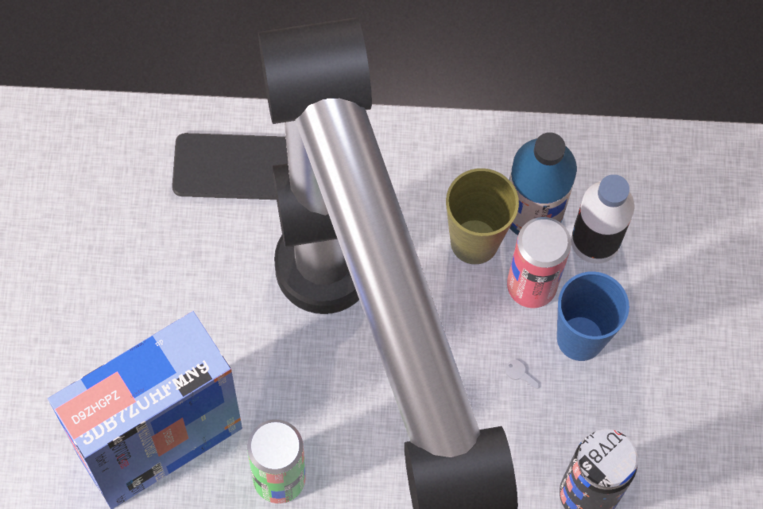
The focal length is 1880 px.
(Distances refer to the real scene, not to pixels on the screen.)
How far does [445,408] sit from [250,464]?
275mm

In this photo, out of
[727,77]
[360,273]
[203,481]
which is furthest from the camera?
[727,77]

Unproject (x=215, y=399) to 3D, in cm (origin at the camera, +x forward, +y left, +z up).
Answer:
(177.3, 15.6, -13.7)

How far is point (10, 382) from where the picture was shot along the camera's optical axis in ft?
6.328

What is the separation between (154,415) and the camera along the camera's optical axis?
5.582 ft

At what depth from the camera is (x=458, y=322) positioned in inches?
77.22

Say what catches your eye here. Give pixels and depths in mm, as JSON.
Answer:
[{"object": "can", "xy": [276, 460], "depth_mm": 1769}, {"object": "bottle", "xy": [542, 179], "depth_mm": 1867}]

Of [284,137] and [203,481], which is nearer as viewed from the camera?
[203,481]

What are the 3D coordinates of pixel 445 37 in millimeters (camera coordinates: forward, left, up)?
(2859, -97, 329)

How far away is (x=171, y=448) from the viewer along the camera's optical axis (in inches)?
71.78

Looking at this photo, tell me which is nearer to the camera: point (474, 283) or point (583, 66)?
point (474, 283)

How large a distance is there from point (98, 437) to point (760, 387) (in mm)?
693

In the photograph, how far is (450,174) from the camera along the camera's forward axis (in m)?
2.019

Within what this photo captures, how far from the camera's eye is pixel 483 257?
6.424 ft

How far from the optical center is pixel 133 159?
2017 millimetres

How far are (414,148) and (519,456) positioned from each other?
13.97 inches

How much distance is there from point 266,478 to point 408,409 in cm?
24.5

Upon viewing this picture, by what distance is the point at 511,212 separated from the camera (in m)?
1.908
